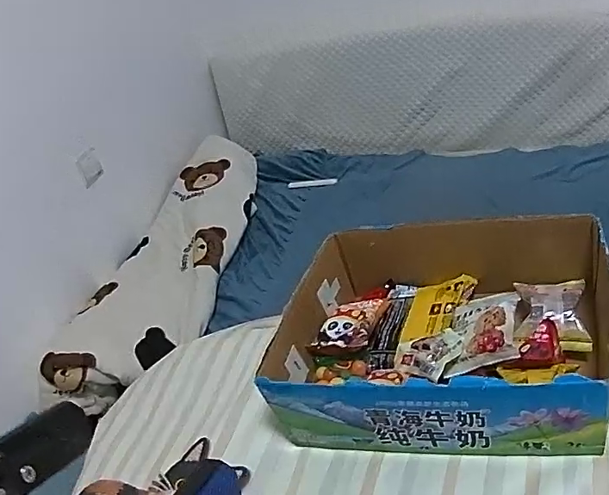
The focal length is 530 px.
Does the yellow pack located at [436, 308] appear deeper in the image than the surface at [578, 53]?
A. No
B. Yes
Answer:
A
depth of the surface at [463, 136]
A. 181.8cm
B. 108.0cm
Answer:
A
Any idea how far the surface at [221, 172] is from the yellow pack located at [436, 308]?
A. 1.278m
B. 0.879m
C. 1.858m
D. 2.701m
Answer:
A
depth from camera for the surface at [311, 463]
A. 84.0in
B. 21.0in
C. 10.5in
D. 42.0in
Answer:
B
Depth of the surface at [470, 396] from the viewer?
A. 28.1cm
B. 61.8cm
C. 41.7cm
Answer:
C
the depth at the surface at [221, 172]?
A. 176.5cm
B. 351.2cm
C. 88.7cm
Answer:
A
